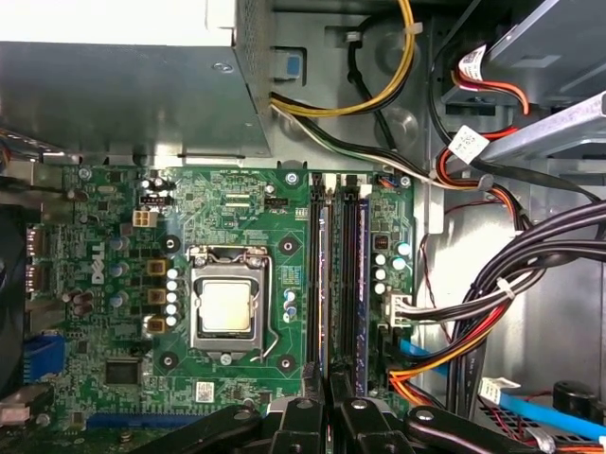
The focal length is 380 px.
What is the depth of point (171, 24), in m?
0.099
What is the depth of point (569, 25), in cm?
15.3
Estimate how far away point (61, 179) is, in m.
0.237
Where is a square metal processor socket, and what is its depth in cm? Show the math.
Position in the image: (225, 298)
Opposite edges: (224, 280), (224, 331)
Size in pixels = 331 - 280 = 51 px
Real size ~ 3.2 cm
Depth = focal length * real size / size in pixels = 380 * 3.2 / 51 = 23.8 cm
